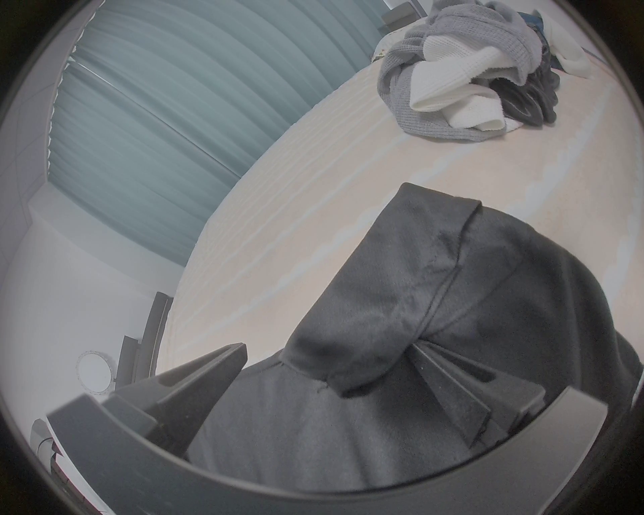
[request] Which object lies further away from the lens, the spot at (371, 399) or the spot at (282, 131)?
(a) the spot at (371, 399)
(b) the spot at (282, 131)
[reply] (b)
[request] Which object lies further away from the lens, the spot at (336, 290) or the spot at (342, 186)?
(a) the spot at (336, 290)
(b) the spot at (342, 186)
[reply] (b)
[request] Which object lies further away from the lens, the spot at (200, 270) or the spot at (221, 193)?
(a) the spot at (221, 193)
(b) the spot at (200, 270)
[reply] (a)
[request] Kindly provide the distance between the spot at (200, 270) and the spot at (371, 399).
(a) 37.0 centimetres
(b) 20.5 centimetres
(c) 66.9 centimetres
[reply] (c)
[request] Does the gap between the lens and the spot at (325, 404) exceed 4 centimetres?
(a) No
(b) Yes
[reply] (b)
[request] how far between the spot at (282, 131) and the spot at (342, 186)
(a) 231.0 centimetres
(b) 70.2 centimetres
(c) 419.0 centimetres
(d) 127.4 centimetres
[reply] (d)
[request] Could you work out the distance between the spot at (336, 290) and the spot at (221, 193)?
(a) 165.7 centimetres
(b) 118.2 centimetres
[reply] (a)
